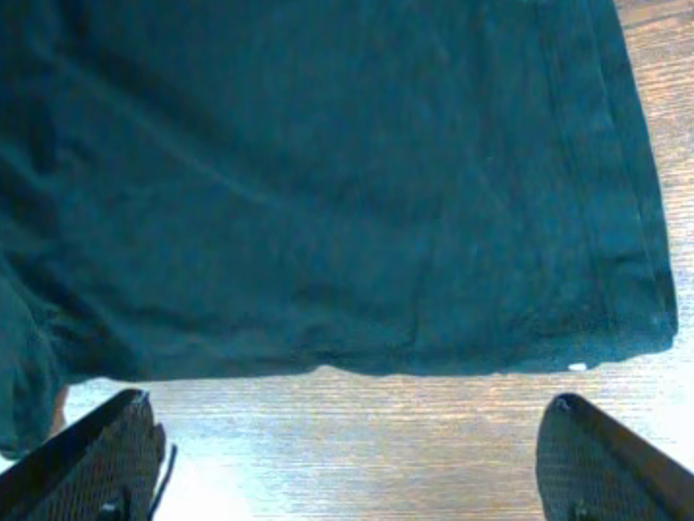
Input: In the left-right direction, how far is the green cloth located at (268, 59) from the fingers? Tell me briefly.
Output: For the green cloth located at (268, 59): 46 mm left.
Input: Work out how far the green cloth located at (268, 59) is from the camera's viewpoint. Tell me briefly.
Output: The camera is 350 mm from the green cloth located at (268, 59).
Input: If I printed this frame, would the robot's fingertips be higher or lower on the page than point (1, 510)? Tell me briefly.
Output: In the frame, the robot's fingertips appear higher than point (1, 510).
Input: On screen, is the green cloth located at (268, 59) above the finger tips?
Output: Yes.
